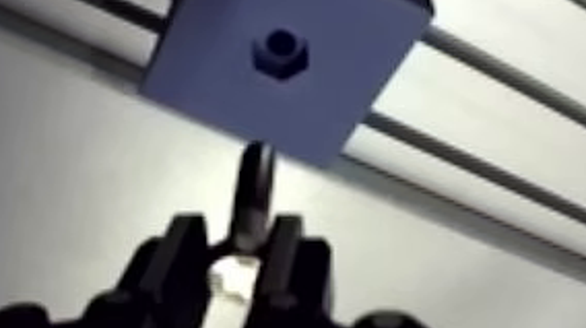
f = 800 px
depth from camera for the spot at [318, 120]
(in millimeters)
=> 275 millimeters.
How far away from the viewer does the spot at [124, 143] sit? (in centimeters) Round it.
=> Its depth is about 36 centimeters.
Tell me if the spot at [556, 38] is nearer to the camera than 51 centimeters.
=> yes
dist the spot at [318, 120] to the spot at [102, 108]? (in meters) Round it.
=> About 0.12 meters apart.
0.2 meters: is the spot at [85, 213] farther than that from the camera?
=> yes
